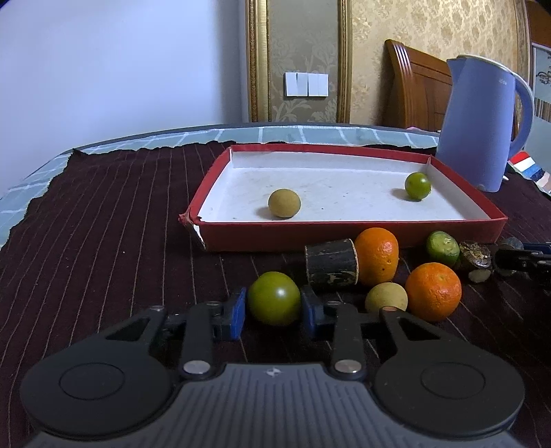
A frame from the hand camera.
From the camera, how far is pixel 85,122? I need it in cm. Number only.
70.2
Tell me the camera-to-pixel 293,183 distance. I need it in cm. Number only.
31.8
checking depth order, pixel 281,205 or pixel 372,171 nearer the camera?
pixel 281,205
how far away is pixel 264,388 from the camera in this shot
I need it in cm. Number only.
5.3
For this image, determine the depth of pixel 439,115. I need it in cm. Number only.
100.5
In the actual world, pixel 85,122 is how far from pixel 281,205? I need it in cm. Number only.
90.7
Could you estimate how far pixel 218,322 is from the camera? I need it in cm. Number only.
9.9
